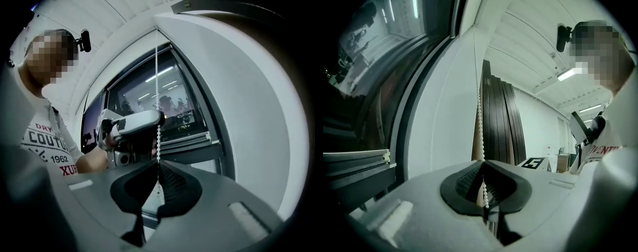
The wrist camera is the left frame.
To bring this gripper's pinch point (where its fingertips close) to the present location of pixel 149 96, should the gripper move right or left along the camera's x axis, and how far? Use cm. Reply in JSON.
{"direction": "left", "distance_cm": 6.1}

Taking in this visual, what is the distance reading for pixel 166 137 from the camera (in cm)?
40.5

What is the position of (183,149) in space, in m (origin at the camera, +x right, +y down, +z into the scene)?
(0.118, 0.117, 0.333)

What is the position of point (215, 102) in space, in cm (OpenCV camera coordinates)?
(25.2, -9.8, 27.6)

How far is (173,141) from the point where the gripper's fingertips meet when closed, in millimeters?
279

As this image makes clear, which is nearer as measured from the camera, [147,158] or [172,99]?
[147,158]

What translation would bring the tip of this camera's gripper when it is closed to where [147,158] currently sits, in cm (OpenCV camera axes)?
(-1.7, 2.0, 4.7)

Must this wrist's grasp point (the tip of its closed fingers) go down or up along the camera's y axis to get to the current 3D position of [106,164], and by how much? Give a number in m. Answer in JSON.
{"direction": "down", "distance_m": 0.053}

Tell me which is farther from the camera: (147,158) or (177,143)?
(177,143)

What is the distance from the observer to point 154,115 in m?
0.107

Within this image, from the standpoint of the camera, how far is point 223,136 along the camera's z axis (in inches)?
9.64

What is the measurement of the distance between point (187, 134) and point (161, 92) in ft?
1.037

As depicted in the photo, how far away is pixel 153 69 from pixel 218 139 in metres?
0.664

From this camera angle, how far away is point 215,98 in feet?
0.907

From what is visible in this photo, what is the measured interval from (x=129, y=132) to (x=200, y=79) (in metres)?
0.413

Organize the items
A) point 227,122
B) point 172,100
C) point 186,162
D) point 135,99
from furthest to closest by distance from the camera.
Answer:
point 135,99, point 172,100, point 186,162, point 227,122

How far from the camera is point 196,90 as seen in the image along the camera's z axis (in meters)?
0.345

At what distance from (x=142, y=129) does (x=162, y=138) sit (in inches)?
12.26

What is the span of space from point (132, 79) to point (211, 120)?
2.390 feet

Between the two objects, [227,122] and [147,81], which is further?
[147,81]

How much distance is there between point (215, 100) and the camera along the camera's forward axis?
27.9 cm

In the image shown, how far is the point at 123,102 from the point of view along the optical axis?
0.624 meters

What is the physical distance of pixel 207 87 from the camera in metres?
0.300

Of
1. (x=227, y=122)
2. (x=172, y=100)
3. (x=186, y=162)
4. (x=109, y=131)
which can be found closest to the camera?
(x=109, y=131)

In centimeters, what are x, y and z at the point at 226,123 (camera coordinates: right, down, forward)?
(27.6, -0.4, 24.4)

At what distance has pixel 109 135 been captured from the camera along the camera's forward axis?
14.3 cm

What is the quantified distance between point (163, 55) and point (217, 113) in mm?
648
